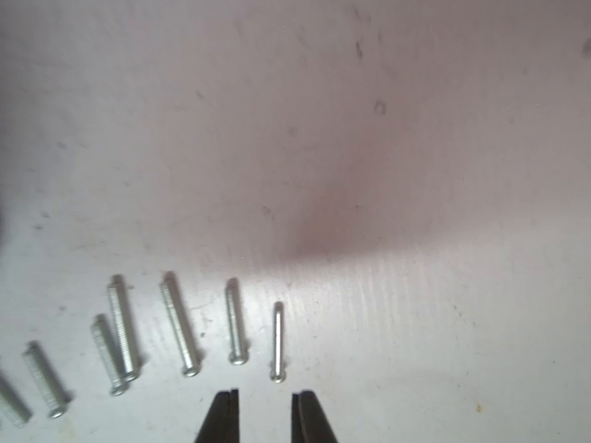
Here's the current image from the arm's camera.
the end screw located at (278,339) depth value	151 mm
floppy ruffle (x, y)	No floppy ruffle in this image
